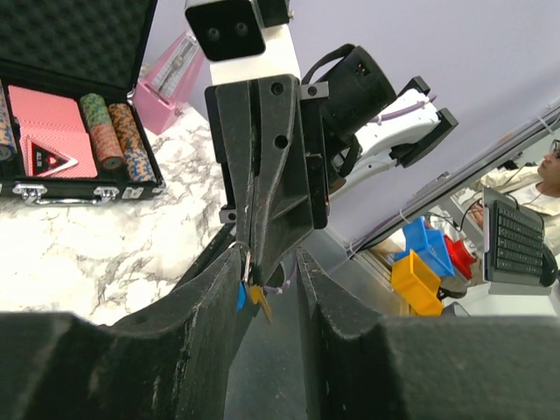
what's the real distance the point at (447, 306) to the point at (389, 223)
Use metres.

2.274 metres or so.

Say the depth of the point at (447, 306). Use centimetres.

That's 273.7 centimetres.

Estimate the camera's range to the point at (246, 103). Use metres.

Roughly 0.203 metres.

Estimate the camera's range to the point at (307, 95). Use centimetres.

The camera is 21.6 centimetres from the point at (307, 95).

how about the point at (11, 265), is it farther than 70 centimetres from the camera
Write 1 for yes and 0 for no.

0

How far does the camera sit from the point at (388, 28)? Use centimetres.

The point at (388, 28) sits about 66.2 centimetres away.

